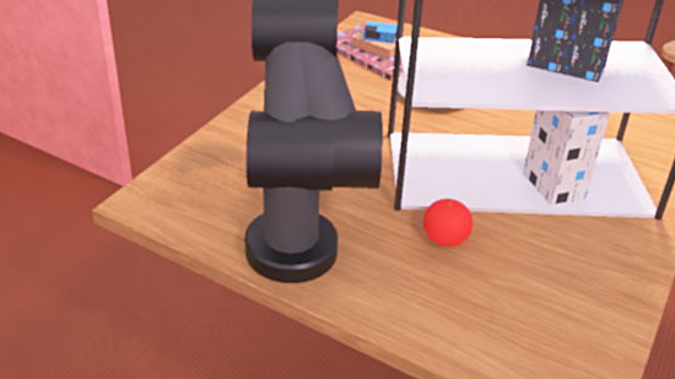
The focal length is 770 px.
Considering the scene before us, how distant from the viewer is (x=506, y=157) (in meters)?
1.345

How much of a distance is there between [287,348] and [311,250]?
0.748 metres

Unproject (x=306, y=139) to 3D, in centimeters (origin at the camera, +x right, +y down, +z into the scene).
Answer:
(-4.0, -6.4, 98.1)

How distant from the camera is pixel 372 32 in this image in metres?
1.600

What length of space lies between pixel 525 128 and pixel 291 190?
58.7 cm

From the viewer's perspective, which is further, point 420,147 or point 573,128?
point 420,147

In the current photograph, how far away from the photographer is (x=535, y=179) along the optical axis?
1272 millimetres

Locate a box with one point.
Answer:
(576, 28)

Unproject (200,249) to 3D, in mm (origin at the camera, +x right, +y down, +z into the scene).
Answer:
(-203, 90, 1140)

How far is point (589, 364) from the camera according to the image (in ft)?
3.304

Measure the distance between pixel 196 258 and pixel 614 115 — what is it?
83.5 centimetres

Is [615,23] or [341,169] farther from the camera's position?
[615,23]

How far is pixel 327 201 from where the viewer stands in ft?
4.074

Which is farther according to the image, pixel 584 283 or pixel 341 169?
pixel 584 283

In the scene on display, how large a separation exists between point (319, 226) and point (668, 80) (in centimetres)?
56.3

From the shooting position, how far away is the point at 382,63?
1585 millimetres

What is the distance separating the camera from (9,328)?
5.876ft

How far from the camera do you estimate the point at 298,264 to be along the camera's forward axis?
107.4 cm
